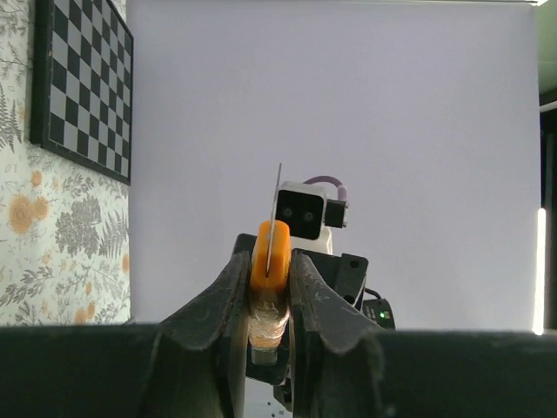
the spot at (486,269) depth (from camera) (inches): 34.8
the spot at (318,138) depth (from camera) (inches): 33.8
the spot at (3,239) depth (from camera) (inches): 16.2
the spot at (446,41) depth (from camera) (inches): 34.5
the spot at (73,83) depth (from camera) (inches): 20.9
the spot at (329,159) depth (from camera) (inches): 33.9
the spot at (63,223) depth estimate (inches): 21.3
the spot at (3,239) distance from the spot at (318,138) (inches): 24.8
